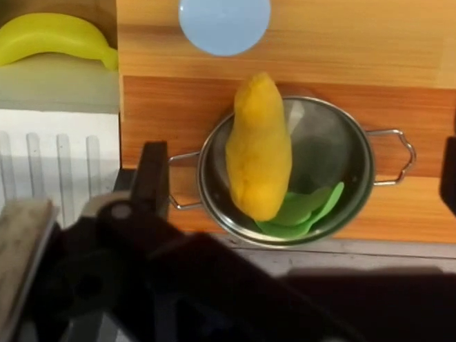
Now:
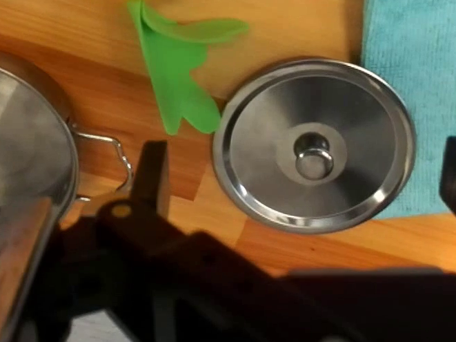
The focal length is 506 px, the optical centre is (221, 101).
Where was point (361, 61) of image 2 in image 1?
out of view
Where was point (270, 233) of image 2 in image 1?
out of view
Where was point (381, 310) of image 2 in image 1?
on the gripper
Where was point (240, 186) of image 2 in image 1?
out of view
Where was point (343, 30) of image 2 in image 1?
out of view
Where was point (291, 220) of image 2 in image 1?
out of view
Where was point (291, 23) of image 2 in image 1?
out of view
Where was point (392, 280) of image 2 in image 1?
on the gripper
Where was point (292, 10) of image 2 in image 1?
out of view
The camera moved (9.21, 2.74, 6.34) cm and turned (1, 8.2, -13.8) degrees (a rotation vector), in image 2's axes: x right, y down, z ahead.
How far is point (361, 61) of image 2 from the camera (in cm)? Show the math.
Match in image 1: out of view, so can't triangulate
Depth by eye ~ 23.6 cm
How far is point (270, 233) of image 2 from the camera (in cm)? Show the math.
Match in image 1: out of view, so can't triangulate
Depth by eye ~ 28.0 cm
